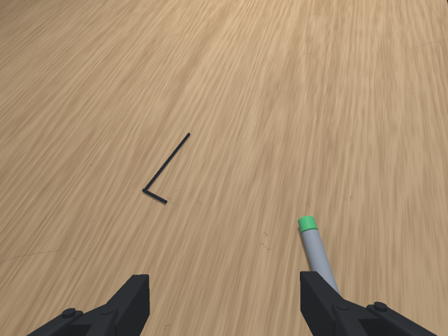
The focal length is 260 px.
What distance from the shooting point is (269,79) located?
29.5cm

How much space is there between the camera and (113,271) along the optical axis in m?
0.201

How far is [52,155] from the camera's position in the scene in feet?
0.920

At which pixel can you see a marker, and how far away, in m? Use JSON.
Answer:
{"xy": [316, 249], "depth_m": 0.175}

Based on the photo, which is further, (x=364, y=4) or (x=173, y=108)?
(x=364, y=4)

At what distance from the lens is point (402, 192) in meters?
0.201

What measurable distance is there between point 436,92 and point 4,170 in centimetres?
45.5

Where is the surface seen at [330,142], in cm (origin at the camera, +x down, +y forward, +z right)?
(-2.4, 23.6, 9.8)

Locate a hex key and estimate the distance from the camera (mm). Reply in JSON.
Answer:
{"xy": [161, 169], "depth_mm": 245}

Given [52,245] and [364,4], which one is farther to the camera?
[364,4]

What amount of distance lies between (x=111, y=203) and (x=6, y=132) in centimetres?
19.8

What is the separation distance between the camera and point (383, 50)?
292mm

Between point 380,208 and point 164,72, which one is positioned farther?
point 164,72

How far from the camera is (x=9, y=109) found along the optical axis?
1.114 ft

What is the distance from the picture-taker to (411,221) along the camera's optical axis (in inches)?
7.38

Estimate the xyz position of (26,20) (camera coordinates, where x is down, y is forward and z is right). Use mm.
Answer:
(-282, 488, -379)

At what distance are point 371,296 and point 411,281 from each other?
29 millimetres

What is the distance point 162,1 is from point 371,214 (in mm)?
469

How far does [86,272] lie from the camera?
20.3cm
